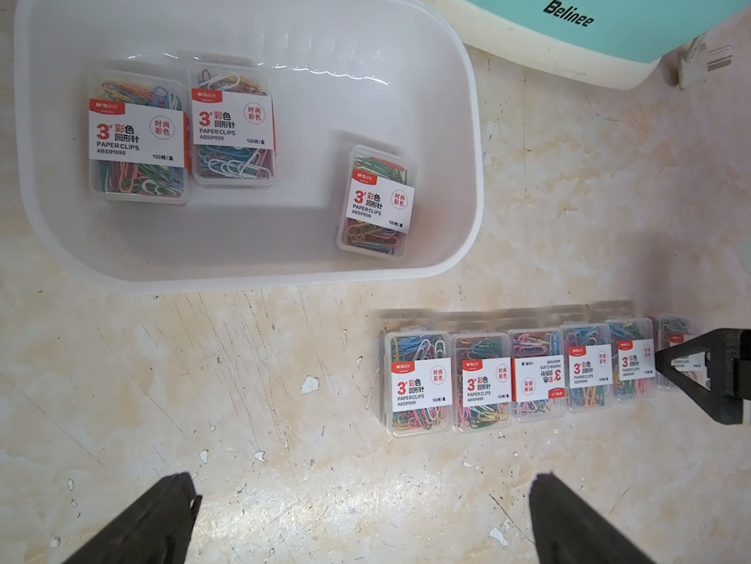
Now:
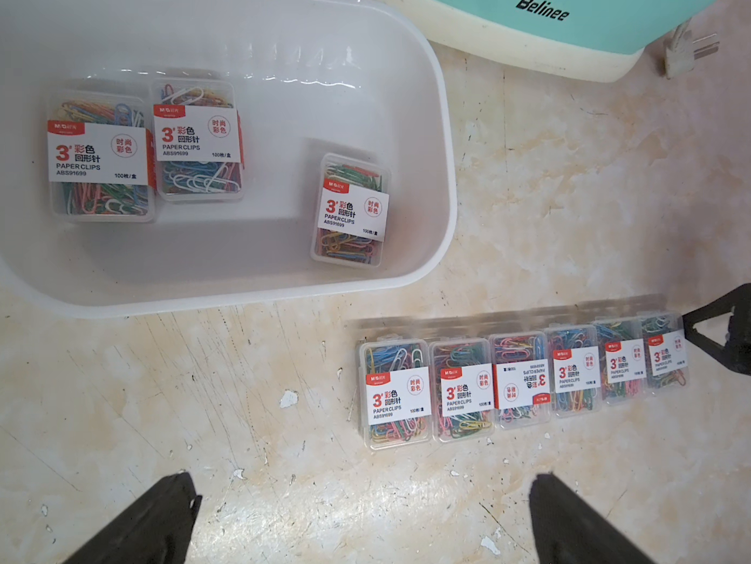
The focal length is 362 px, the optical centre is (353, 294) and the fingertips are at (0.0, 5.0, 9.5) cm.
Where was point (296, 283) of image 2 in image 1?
[322, 270]
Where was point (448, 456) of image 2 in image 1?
[461, 447]
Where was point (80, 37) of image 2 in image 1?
[123, 18]
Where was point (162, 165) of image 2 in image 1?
[197, 148]
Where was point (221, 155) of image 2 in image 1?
[255, 142]
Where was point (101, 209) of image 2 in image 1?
[137, 189]
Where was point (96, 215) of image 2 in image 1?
[132, 195]
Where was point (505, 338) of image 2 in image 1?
[523, 333]
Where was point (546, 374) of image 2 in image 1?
[562, 370]
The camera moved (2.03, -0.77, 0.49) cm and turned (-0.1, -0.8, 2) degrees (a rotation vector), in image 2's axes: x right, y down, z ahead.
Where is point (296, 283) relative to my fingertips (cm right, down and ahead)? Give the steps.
Same point in image 1: (322, 270)
Lens distortion: small
Without the rotation = (322, 270) rotated by (0.1, 0.8, -2) degrees = (326, 270)
Shift in x = 326 - 296 = 30 px
Pixels from centre = 326 - 353 = -27 px
Depth = (focal length · move right - pixels from centre · move ahead) / shift = (362 · 2.03 - (-27) · 0.49) / 30 = (734.86 - (-13.23)) / 30 = 748.09 / 30 = 24.9 cm
Right of the camera = (x - centre x) · depth / focal length = (296 - 353) · 24.9 / 362 = -3.9 cm
Down from the camera = (y - centre y) · depth / focal length = (283 - 294) · 24.9 / 362 = -0.8 cm
From the fingertips = (right, down, depth) - fingertips = (-3.9, -0.8, 24.9) - (0.0, 5.0, 9.5) = (-3.9, -5.8, 15.4) cm
Between the fingers? no
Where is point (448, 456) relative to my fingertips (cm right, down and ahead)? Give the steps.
Same point in image 1: (461, 447)
Lens distortion: small
Without the rotation = (461, 447) rotated by (0.1, 0.8, -2) degrees = (472, 443)
Shift in x = 472 - 448 = 24 px
Pixels from centre = 472 - 353 = 119 px
Depth = (focal length · move right - pixels from centre · move ahead) / shift = (362 · 2.03 - 119 · 0.49) / 24 = (734.86 - 58.31) / 24 = 676.55 / 24 = 28.2 cm
Right of the camera ≈ 7.4 cm
Down from the camera ≈ 11.8 cm
From the fingertips = (right, down, depth) - fingertips = (7.4, 11.8, 28.2) - (0.0, 5.0, 9.5) = (7.4, 6.8, 18.7) cm
Between the fingers? no
